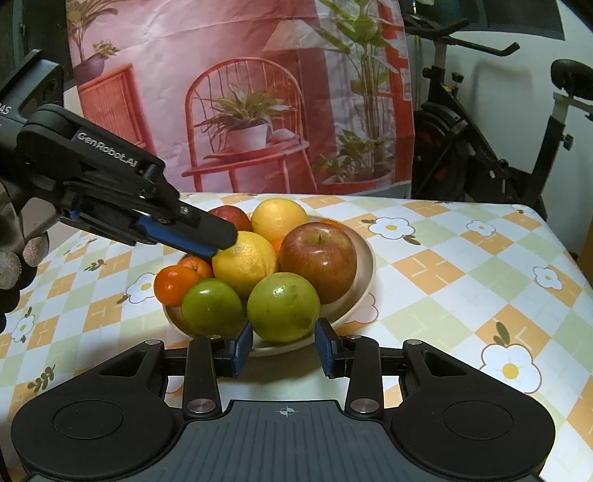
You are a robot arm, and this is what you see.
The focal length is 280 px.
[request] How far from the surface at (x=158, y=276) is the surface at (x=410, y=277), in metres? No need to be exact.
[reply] Around 0.22 m.
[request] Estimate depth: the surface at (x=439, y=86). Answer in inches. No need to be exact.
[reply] Roughly 37 in from the viewpoint.
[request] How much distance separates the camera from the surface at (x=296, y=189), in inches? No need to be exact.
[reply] Roughly 41 in from the viewpoint.
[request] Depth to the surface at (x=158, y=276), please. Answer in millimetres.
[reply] The camera is 209 mm from the surface at (x=158, y=276).
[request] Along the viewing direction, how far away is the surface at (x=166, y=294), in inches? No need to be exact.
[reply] The camera is 8 in from the surface at (x=166, y=294).
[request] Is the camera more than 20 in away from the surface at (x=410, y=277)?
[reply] No.
